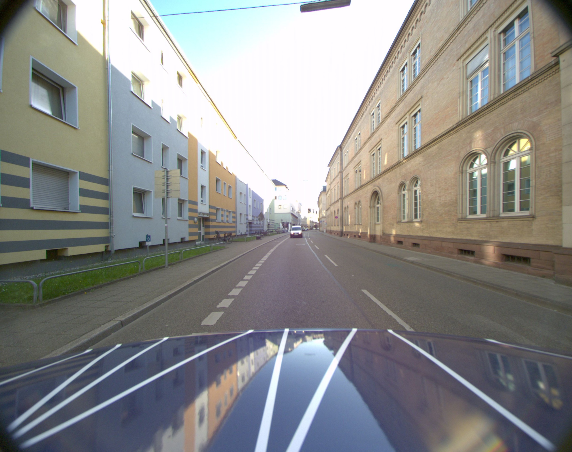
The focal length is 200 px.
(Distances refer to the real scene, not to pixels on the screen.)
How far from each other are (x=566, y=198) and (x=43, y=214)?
45.1 feet

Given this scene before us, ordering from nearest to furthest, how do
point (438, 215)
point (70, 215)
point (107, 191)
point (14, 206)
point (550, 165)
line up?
point (14, 206) < point (550, 165) < point (70, 215) < point (107, 191) < point (438, 215)

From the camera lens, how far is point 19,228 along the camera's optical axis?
5215 mm

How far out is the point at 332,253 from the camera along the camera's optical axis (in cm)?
1243

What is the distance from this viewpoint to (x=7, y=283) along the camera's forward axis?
5093 mm

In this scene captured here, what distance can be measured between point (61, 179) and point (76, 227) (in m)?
1.58

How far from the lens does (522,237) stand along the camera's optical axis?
20.5ft

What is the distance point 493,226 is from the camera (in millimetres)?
7195

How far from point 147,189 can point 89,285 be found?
611 centimetres

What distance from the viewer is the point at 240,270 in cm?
793

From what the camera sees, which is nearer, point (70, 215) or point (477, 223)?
point (70, 215)

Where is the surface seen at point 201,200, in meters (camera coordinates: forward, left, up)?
(16.02, 6.81, 2.20)

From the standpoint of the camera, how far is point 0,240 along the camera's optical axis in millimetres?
4876

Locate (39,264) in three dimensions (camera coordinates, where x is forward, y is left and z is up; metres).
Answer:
(5.62, 6.92, -1.01)

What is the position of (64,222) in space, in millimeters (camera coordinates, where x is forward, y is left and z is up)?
(6296, 6984, 190)

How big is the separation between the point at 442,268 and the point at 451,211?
303 cm

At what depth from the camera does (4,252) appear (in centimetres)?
493

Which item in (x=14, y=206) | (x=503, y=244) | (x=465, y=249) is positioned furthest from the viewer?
(x=465, y=249)

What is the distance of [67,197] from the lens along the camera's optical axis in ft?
21.5

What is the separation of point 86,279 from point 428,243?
1394cm

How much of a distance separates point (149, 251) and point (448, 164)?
49.5 feet

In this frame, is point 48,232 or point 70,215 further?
point 70,215

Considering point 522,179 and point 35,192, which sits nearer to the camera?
point 35,192
